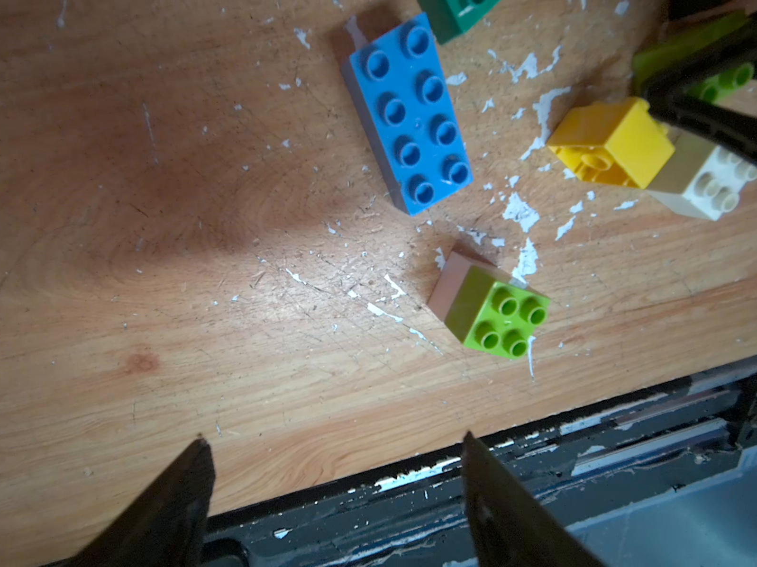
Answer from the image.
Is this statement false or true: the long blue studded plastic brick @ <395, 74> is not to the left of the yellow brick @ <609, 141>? false
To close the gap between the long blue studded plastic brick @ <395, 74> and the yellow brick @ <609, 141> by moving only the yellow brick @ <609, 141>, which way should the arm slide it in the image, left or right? left
